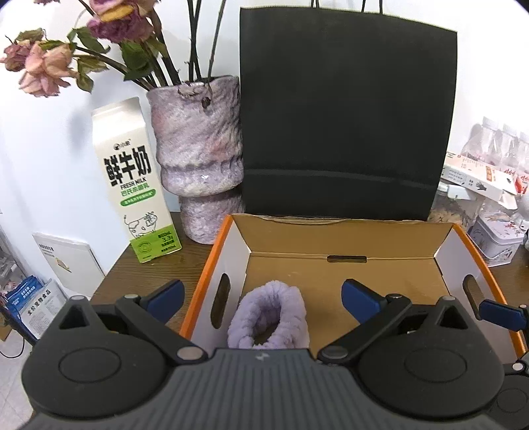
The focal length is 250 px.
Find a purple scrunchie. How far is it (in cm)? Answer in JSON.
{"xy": [269, 319], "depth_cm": 23.5}
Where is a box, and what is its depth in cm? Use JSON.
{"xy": [363, 231], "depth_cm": 31.0}
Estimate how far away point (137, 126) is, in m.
0.260
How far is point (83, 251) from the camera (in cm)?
65.7
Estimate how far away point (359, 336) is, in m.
0.067
